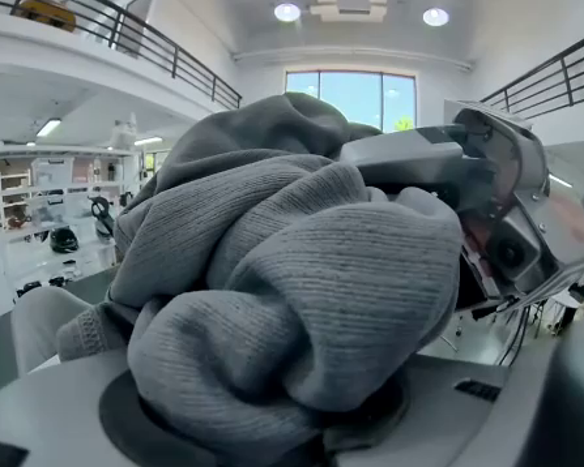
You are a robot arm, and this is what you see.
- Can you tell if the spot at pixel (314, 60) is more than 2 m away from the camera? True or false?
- True
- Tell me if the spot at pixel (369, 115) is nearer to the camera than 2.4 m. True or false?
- False
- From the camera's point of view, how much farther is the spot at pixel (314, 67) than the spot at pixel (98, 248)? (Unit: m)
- 2.68 m
